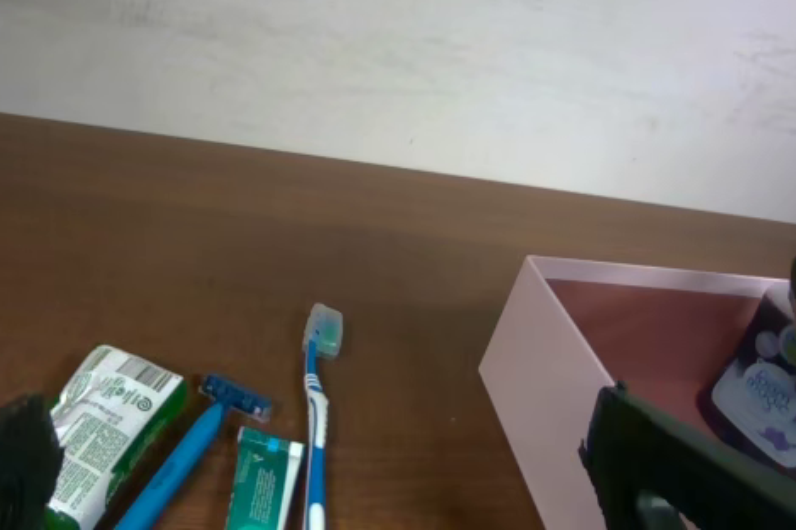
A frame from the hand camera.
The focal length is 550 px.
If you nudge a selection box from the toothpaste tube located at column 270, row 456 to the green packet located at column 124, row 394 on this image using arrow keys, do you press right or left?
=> left
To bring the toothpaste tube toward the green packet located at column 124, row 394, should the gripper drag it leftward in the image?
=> yes
